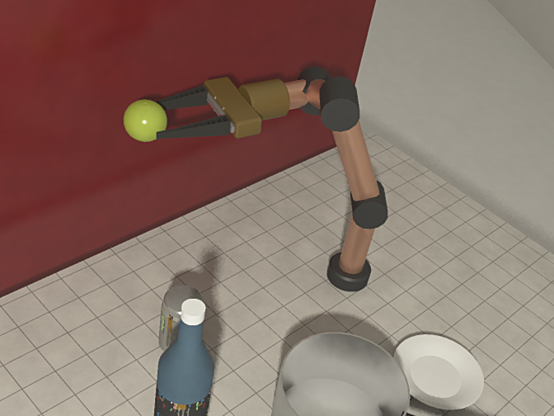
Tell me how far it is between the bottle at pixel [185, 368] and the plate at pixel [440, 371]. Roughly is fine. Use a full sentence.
The vector from the bottle at pixel [185, 368] to the plate at pixel [440, 371] has a length of 0.5 metres.
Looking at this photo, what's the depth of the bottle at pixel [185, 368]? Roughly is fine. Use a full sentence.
As far as I can tell, the bottle at pixel [185, 368] is 1.0 metres from the camera.
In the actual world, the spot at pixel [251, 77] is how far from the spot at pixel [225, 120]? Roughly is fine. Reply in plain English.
Straight-line distance, the spot at pixel [251, 77] to the spot at pixel [225, 120]: 0.4 metres.
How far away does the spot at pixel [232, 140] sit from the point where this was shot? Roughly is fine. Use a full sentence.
The camera's distance to the spot at pixel [232, 140] comes out to 1.7 metres.
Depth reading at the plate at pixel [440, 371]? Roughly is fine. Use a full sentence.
The plate at pixel [440, 371] appears at a camera distance of 1.3 metres.
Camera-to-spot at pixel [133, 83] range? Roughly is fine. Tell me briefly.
The spot at pixel [133, 83] sits 1.4 metres from the camera.
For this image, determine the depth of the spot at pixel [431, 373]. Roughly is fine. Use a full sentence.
The camera sees the spot at pixel [431, 373] at a depth of 1.3 metres.
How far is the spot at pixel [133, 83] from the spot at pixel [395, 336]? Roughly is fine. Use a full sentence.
A string stretched from the spot at pixel [133, 83] to the spot at pixel [395, 336] would measure 0.7 metres.
